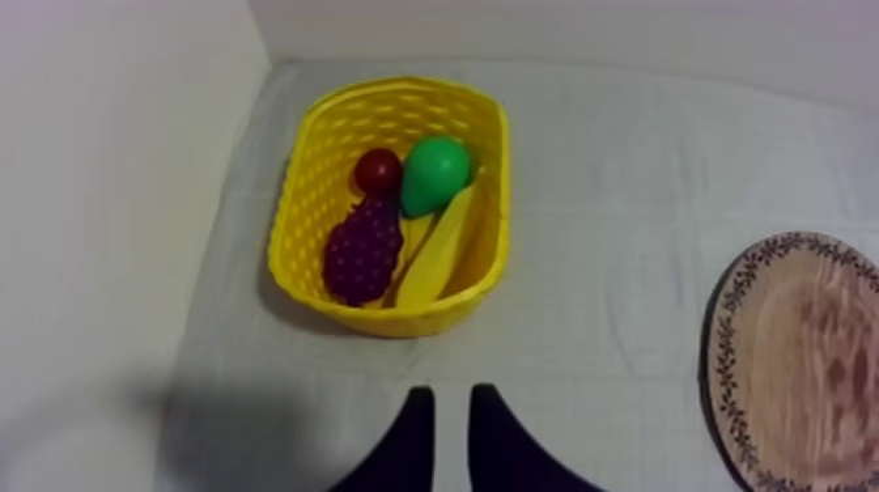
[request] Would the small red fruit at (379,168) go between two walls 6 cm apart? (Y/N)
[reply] Y
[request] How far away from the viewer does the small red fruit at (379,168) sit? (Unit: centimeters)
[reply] 48.5 cm
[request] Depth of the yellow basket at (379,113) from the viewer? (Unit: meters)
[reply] 0.473 m
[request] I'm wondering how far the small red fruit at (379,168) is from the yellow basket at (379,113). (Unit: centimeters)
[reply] 5.4 cm
